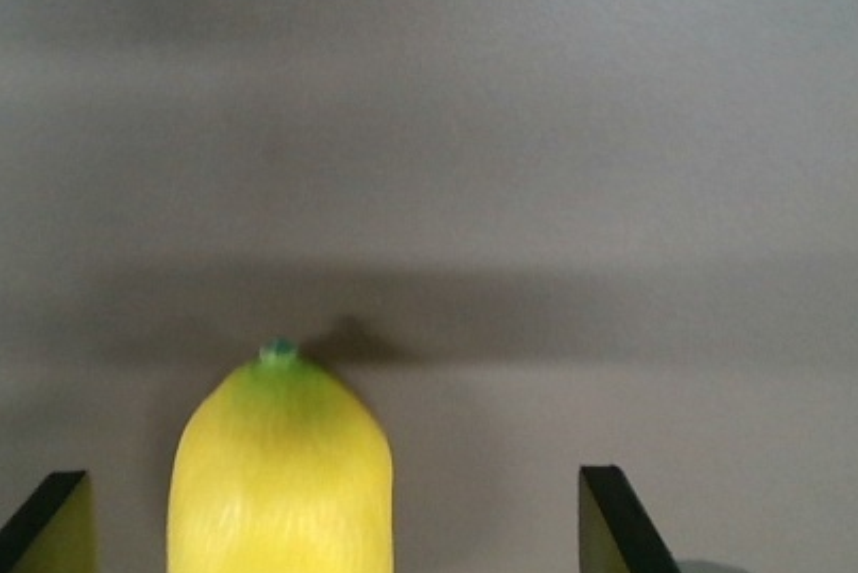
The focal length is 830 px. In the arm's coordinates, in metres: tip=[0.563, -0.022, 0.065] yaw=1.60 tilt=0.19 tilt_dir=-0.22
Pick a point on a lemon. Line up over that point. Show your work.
Lemon: at (282, 486)
Spot straight below the gripper: (363, 321)
Offset right in the image ≈ -0.017 m
Offset up in the image ≈ -0.023 m
Image right, in the arm's axes = (cos(yaw), sin(yaw)) = (cos(1.60), sin(1.60)) = (-0.029, 1.000)
Image up, in the arm's axes = (-sin(yaw), cos(yaw)) = (-1.000, -0.029)
Move = offset right × image right + offset up × image up = -0.017 × (-0.029, 1.000) + (-0.023) × (-1.000, -0.029) = (0.023, -0.016) m
Target = tip + move = (0.563, -0.022) + (0.023, -0.016) = (0.586, -0.038) m
Distance to move = √(0.023² + (-0.016)²) = 0.028 m
Lined up before the move (within 0.02 m)? 0.028 ≥ 0.02, so no
